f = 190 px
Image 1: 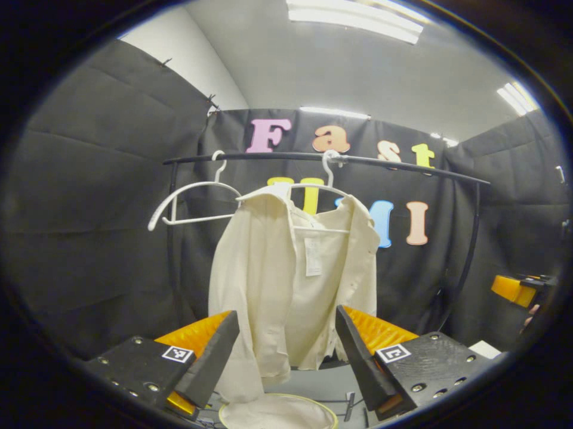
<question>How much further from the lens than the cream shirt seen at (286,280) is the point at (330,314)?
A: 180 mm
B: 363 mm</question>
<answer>A: 180 mm</answer>
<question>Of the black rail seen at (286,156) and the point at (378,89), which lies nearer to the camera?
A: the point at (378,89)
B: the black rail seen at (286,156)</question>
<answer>B: the black rail seen at (286,156)</answer>
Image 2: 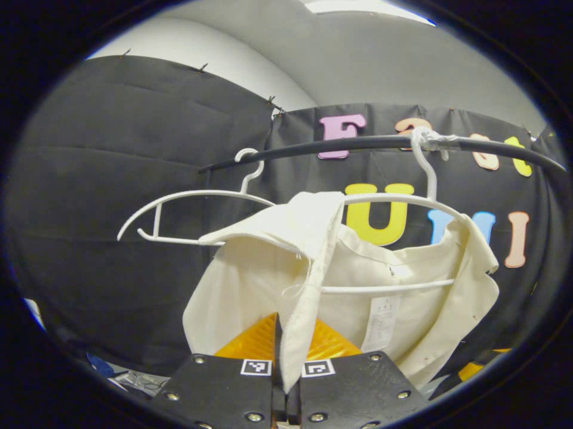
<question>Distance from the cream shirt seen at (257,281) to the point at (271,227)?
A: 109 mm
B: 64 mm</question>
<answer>B: 64 mm</answer>
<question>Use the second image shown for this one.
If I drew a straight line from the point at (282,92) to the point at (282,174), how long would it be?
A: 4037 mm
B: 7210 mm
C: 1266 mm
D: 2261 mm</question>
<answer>C: 1266 mm</answer>
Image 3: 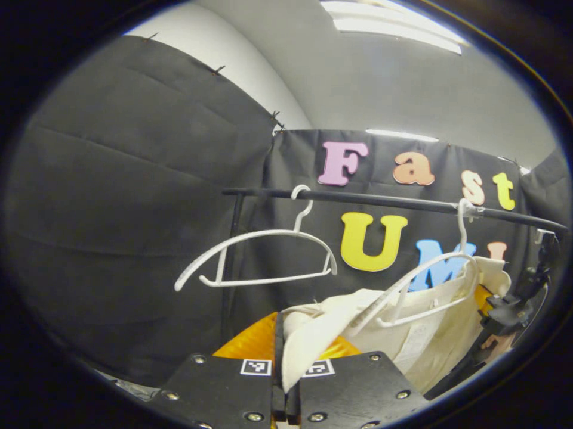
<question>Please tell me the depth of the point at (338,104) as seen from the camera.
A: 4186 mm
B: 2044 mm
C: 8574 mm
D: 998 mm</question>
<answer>B: 2044 mm</answer>
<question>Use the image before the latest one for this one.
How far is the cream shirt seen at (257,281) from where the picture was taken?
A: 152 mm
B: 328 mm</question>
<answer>A: 152 mm</answer>
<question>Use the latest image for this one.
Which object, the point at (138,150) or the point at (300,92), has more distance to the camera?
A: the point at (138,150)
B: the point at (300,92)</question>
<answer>B: the point at (300,92)</answer>
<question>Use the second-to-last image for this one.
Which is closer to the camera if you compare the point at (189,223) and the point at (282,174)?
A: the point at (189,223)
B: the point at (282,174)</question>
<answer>A: the point at (189,223)</answer>
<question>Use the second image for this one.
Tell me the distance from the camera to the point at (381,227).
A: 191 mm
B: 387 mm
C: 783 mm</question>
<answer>C: 783 mm</answer>
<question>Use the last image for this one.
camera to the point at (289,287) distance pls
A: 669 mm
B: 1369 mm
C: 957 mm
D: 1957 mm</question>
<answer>C: 957 mm</answer>
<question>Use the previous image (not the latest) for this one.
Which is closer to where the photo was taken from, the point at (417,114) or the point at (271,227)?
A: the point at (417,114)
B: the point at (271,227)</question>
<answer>B: the point at (271,227)</answer>
